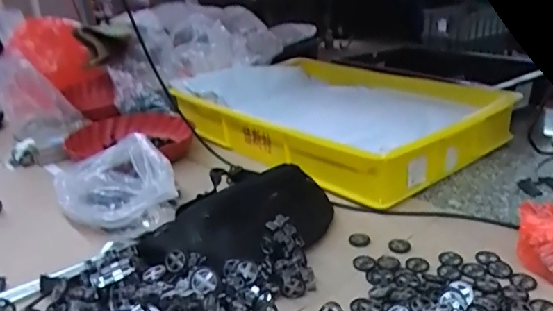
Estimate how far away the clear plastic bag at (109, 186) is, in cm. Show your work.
Edge pixels: (67, 218), (171, 162)
Physical size ≈ 18.2 cm
Size in pixels = √((171 − 67)² + (218 − 162)²) = 118 px
Focal length ≈ 500 px
Depth = focal length × physical size / size in pixels = 500 × 18.2 / 118 = 77.1 cm
